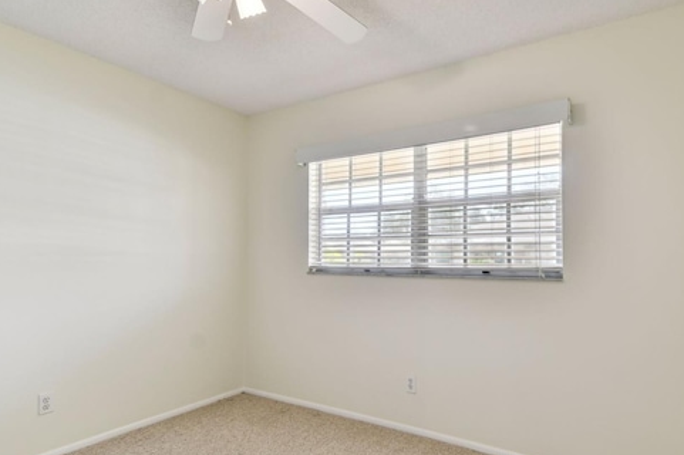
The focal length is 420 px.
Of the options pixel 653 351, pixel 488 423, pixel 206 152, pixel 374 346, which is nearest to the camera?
pixel 653 351

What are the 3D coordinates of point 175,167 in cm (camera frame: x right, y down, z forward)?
(-122, -44, 328)

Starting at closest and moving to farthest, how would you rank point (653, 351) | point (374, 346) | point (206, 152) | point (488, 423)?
point (653, 351)
point (488, 423)
point (374, 346)
point (206, 152)

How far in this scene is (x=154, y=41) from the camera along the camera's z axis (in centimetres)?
259

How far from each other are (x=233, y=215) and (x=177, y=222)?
0.51m

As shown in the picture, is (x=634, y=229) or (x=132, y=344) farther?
(x=132, y=344)

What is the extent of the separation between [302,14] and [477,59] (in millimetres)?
1096

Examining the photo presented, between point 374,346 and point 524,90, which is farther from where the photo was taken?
point 374,346

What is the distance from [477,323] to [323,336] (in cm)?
121

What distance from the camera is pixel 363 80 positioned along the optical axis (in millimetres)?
2985

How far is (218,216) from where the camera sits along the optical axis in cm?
355

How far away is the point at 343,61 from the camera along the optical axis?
2.71 m

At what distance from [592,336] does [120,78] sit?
3.30 meters

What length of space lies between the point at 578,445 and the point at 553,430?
5.3 inches

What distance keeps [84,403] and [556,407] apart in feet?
9.24

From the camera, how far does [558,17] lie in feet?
6.97

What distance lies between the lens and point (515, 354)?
2303mm

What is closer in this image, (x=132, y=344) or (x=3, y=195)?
(x=3, y=195)

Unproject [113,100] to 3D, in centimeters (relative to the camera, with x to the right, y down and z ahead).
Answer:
(-147, -82, 294)

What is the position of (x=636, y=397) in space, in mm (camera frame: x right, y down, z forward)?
(1483, 854, 1932)

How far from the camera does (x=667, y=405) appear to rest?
1850 millimetres

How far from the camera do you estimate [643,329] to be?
1936 millimetres

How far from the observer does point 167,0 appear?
2.17 m
